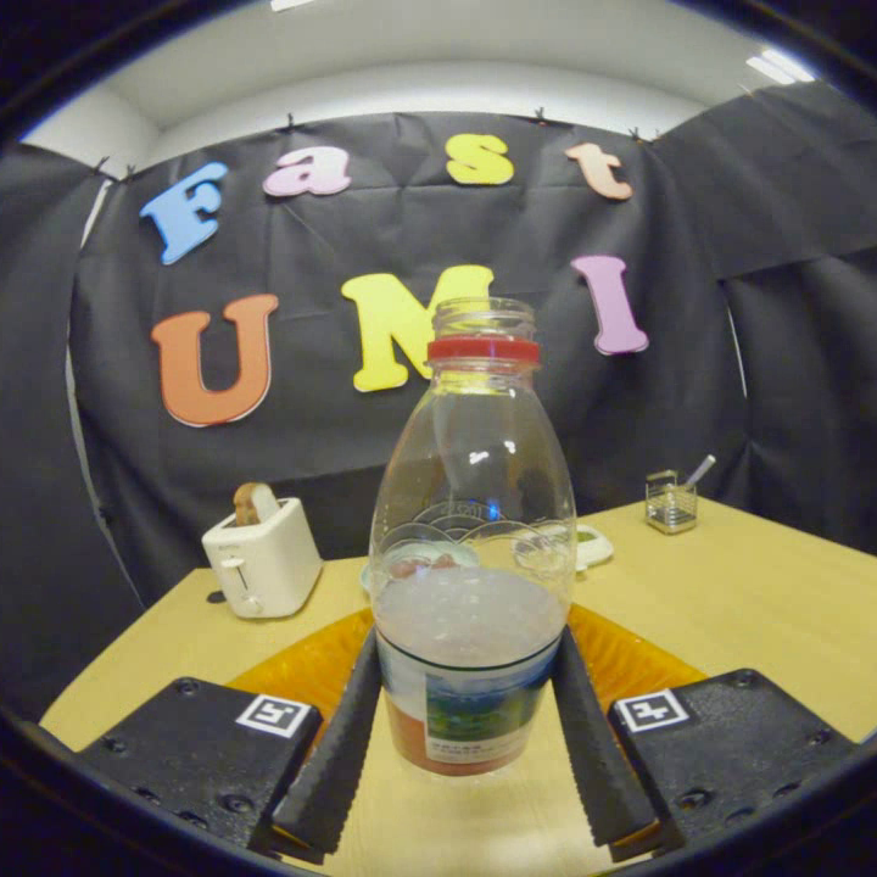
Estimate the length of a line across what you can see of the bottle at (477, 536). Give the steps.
Physical span: about 5.5 cm
Endpoints: (373, 523), (575, 550)
Span in the image = sqrt((575 - 373)^2 + (550 - 523)^2) = 204 px
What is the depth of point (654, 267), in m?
0.94
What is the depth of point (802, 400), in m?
0.81
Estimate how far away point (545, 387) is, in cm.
87.0
